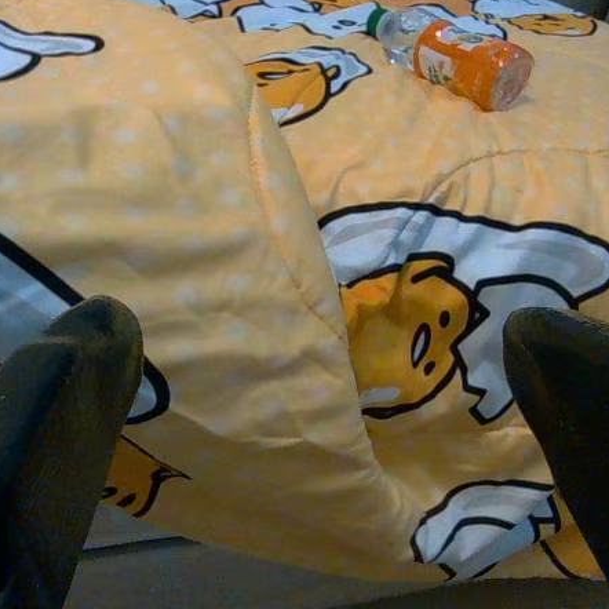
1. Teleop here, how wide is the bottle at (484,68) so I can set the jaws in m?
0.051 m
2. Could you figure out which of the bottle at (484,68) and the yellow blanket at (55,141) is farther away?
The bottle
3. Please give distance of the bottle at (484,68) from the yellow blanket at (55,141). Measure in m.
0.360 m
